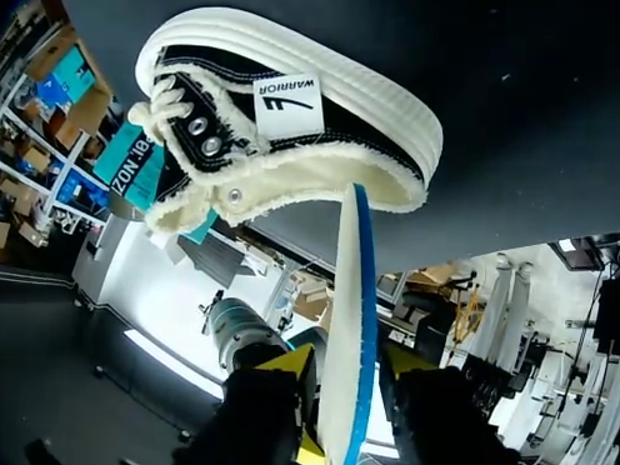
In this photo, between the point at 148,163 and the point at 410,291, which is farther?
the point at 410,291

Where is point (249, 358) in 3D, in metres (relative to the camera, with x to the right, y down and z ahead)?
(-0.073, 0.142, 0.272)

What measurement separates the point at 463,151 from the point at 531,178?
0.169 ft

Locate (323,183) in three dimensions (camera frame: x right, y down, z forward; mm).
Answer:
(9, -36, 190)

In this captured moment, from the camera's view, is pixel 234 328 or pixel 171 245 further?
pixel 171 245

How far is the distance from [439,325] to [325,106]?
2.58 meters

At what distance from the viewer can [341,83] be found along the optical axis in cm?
12.8

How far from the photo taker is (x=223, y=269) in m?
3.06

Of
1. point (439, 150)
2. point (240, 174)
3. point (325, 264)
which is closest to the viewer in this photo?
point (240, 174)

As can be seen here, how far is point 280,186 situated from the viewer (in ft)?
0.63

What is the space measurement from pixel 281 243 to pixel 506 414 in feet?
14.17

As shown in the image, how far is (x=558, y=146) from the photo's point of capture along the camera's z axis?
0.09 m

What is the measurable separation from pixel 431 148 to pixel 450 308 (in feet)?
8.70

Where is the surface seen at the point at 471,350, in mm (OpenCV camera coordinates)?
(1109, 826, 1442)

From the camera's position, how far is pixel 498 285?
1.60 meters

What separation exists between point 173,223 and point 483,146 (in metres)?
0.21

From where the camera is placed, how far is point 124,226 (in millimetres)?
3220

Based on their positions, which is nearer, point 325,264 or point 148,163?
point 148,163

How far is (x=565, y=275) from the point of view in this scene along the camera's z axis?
124.7 centimetres

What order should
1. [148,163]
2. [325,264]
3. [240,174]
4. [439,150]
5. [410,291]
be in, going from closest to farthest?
[240,174] < [439,150] < [148,163] < [325,264] < [410,291]

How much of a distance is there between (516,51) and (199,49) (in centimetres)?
17.6

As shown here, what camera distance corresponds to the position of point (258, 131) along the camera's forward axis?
0.412ft

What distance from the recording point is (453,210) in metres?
0.21
